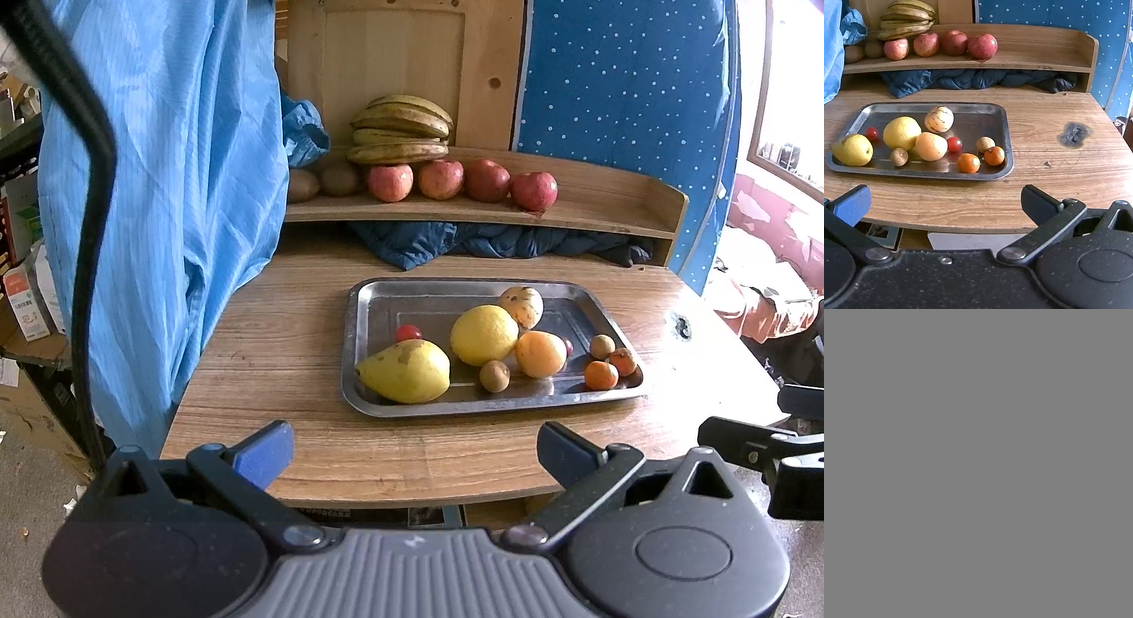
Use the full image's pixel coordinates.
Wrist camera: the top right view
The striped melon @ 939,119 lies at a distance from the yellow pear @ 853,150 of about 0.150 metres.
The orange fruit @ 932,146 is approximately 0.049 metres in width.
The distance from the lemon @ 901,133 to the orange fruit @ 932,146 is 0.053 metres.
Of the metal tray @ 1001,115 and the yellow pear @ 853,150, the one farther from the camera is the metal tray.
